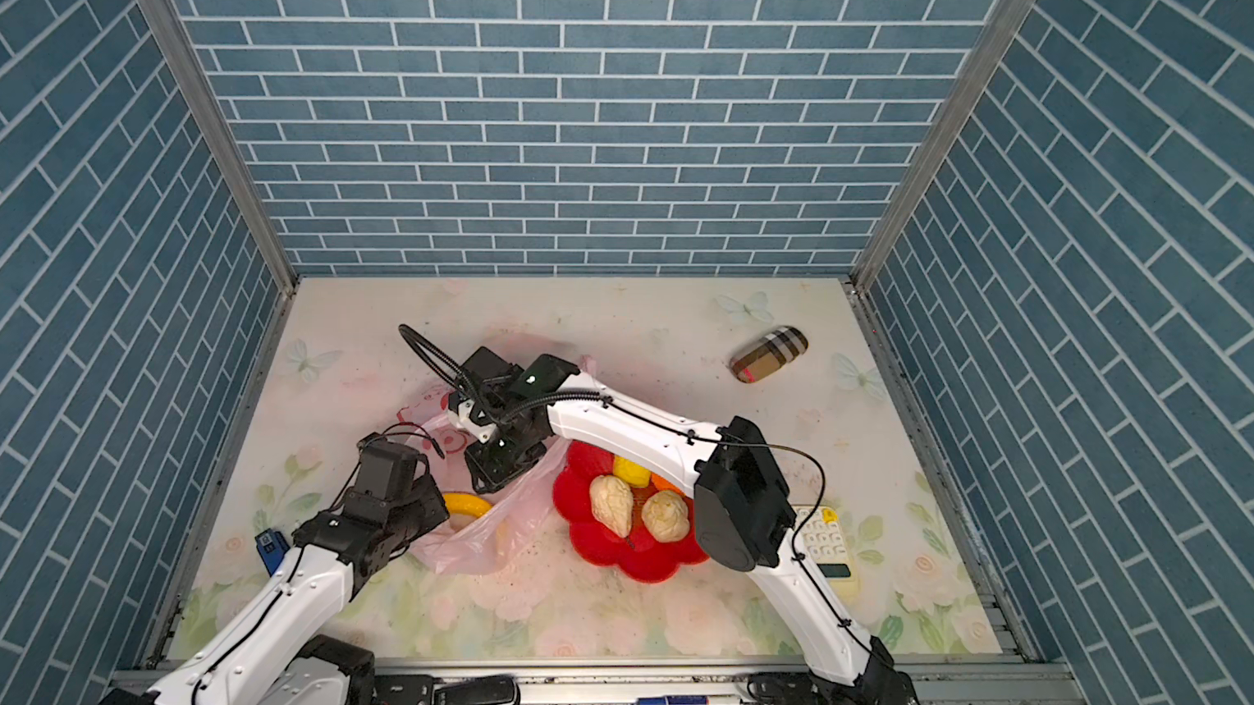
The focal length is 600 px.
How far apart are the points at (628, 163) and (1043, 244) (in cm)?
61.2
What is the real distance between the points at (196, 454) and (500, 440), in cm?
55.1
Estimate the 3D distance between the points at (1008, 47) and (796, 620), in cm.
86.3
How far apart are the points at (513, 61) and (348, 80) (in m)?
0.259
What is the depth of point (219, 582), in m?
0.852
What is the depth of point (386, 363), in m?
1.096
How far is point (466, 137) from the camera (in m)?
1.025
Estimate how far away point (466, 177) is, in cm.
108.6
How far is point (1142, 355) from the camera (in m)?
0.682
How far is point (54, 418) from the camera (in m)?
0.684
